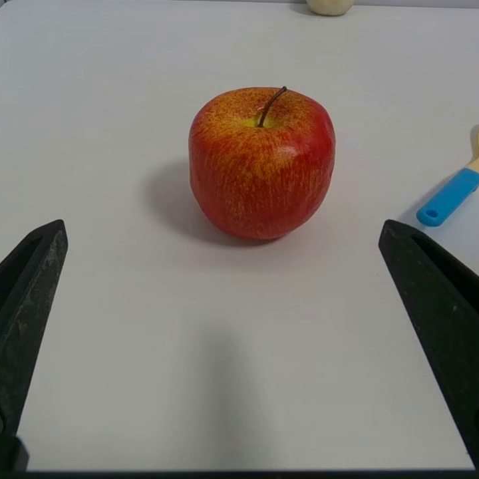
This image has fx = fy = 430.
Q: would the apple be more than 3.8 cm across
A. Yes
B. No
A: A.
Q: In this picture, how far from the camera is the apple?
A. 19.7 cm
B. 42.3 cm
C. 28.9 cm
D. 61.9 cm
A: A.
